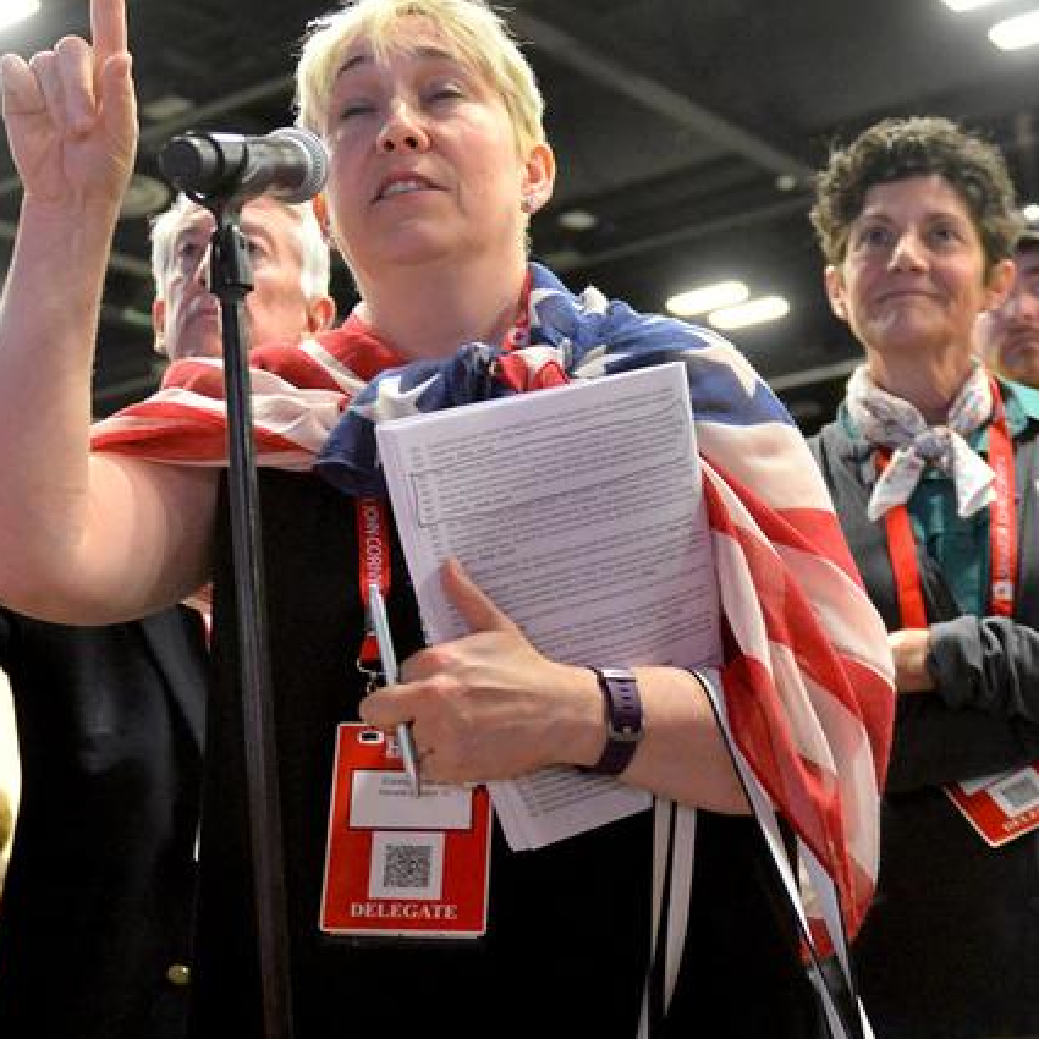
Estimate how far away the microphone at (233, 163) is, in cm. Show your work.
Edge pixels: (161, 172), (327, 164)
Real span parallel to the image plane ≈ 10.9 cm
Span in pixels = √((327 − 161)² + (172 − 164)²) = 166 px
Focal length ≈ 1830 px
Distance from the camera = focal length × real span / span in pixels = 1830 × 10.9 / 166 = 120.2 cm
